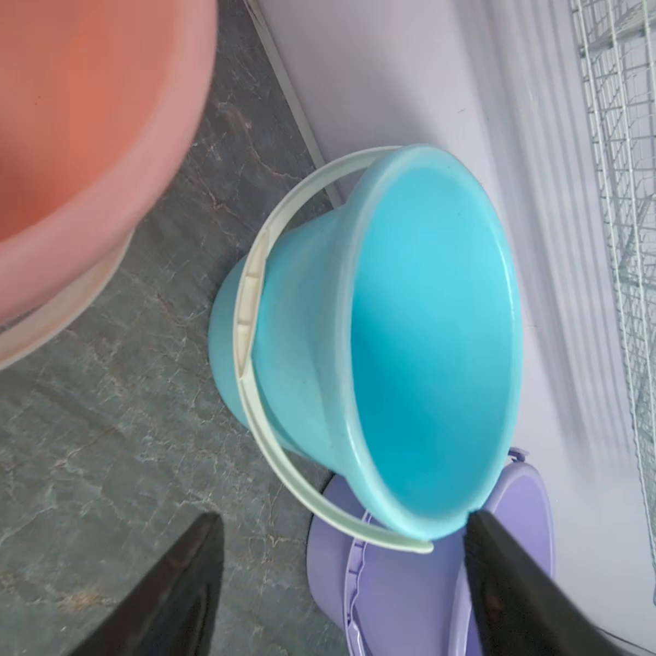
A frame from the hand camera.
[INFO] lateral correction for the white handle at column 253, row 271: 0.05 m to the left
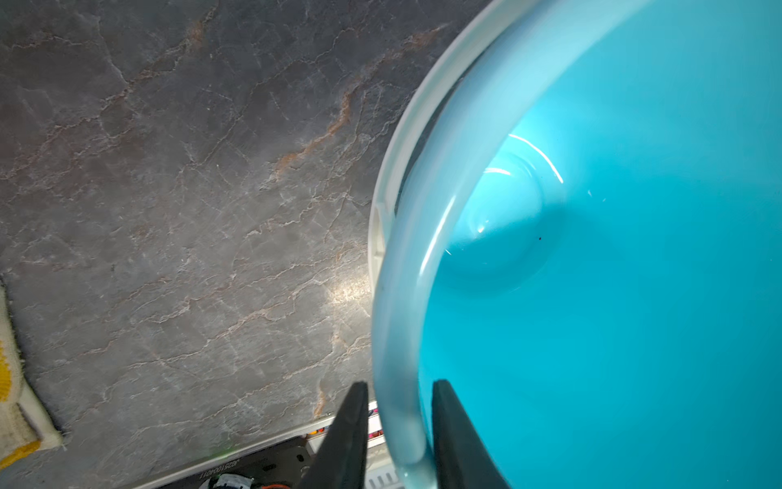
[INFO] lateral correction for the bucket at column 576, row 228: 0.12 m to the right
